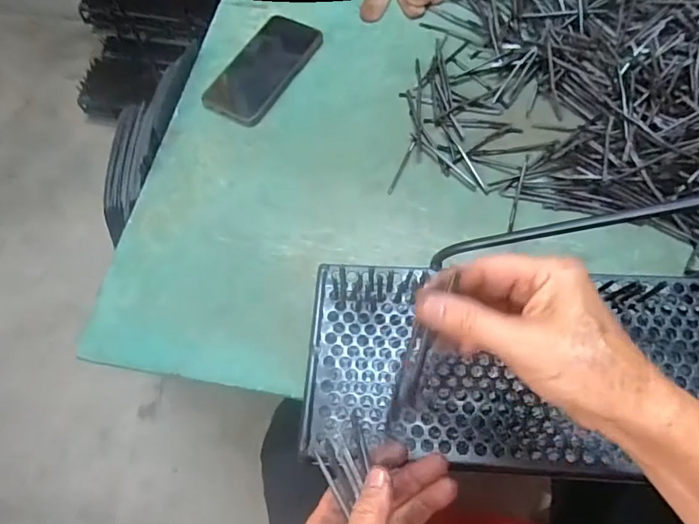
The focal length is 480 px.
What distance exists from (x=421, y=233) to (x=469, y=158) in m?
0.110

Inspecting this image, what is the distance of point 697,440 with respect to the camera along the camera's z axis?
218 millimetres

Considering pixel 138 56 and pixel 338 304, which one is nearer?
pixel 338 304

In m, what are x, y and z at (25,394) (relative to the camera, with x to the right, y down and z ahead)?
(-0.673, 0.277, 1.008)

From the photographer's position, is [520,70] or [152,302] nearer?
[152,302]

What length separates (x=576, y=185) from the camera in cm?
49.9

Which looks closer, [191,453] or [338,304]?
[338,304]

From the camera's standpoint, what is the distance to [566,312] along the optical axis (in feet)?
0.788

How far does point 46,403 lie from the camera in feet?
3.307

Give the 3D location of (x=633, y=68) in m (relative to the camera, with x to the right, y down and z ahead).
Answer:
(0.314, -0.213, 0.532)

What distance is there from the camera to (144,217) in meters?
0.509

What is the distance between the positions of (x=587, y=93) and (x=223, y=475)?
91.6cm

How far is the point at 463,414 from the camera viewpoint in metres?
0.329

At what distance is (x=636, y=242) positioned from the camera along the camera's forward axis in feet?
1.564

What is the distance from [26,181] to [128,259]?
1.026 meters

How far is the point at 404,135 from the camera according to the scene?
1.774ft

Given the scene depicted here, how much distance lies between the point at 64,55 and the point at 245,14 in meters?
1.170

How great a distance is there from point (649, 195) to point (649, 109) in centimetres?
10.7

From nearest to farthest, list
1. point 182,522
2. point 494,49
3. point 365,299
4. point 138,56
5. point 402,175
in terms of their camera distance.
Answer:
point 365,299
point 402,175
point 494,49
point 182,522
point 138,56

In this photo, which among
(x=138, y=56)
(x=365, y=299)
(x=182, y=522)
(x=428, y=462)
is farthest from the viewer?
(x=138, y=56)

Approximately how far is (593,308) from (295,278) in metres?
0.286

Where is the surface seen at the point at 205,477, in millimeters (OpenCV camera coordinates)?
(-288, 432, 964)

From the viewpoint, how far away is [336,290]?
1.215 ft
